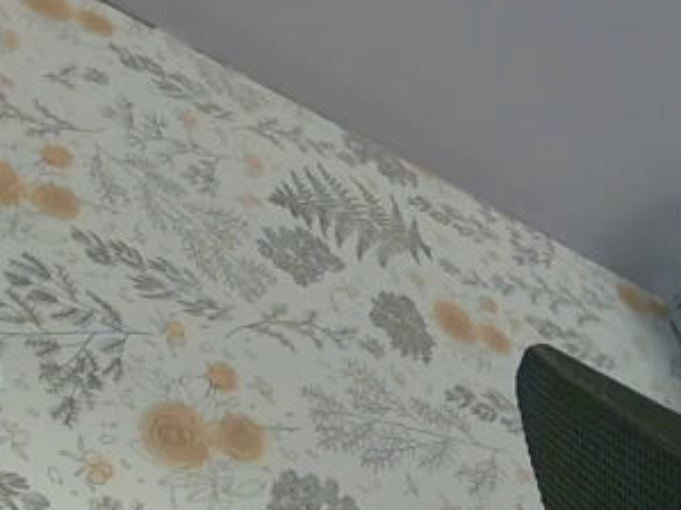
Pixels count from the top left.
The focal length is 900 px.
What's the depth of the surface at [23, 167] in this frame? Roughly is fine. Answer in a sentence. -> I'd estimate 52 centimeters.
What depth would a depth sensor at the camera report for the surface at [133, 67]? Roughly is fine. Answer in a sentence. -> It's roughly 65 centimeters from the lens.
What's the range from the camera to the surface at [265, 285]? Roughly is fine. Tell me briefly. -> About 58 centimeters.
How far from the camera would you say the surface at [89, 124] is? Roughly is fine. Answer in a sentence. -> It's 58 centimeters away.
